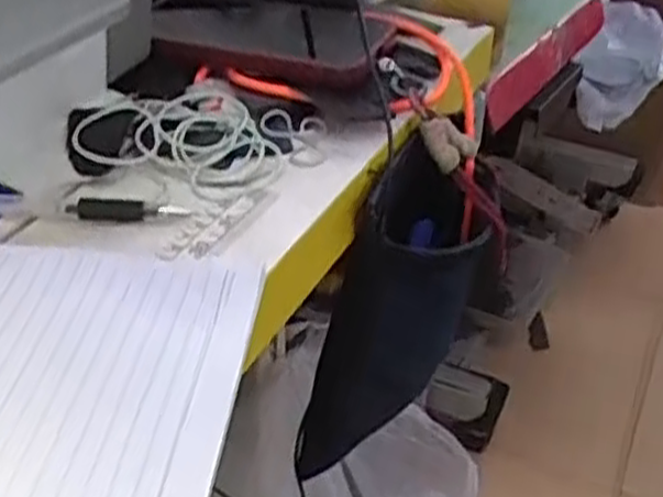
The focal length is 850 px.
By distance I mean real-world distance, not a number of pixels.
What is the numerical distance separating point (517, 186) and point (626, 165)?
0.834 ft

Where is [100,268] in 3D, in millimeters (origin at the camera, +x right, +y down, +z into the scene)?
(-99, 9, 371)

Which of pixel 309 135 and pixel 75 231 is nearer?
pixel 75 231

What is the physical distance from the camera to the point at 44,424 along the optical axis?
0.306 metres

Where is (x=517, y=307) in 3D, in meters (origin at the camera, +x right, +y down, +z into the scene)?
(0.294, 0.093, 1.338)

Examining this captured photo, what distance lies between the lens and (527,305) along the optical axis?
136.9 cm

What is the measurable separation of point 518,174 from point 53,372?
1.194 m

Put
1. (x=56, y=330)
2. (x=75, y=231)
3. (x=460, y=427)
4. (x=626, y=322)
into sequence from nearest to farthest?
(x=56, y=330)
(x=75, y=231)
(x=460, y=427)
(x=626, y=322)

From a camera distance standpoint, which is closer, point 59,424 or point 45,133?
point 59,424

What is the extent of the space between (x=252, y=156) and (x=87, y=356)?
6.30 inches

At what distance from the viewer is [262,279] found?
1.200ft

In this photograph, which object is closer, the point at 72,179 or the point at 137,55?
the point at 72,179

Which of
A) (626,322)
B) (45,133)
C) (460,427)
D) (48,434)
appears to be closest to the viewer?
(48,434)

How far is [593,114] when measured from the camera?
95.8 centimetres

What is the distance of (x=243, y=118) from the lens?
0.466 m

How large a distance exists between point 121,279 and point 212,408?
0.088 metres

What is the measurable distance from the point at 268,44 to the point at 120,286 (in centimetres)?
47.1

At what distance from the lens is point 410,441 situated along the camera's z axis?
753 millimetres

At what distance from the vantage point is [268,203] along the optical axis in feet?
1.390

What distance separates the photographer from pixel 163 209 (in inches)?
15.78

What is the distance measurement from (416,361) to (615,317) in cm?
105.1

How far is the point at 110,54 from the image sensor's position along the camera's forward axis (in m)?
0.490

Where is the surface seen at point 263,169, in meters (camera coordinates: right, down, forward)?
(-0.035, -0.041, 0.447)
